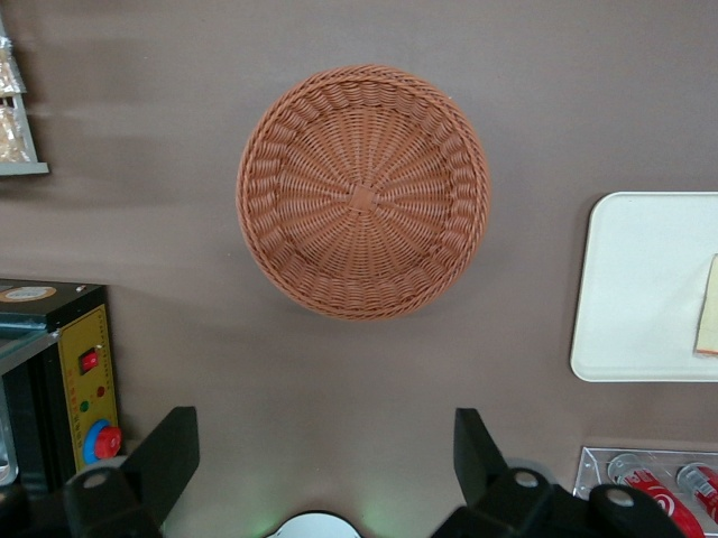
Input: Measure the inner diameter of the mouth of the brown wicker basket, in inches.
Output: 10.8
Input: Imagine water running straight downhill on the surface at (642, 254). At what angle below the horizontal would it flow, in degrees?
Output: 1
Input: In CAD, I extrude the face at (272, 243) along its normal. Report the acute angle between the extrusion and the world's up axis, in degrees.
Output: 56
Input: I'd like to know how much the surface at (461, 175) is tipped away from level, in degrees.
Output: 62
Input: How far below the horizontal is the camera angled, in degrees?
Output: 75
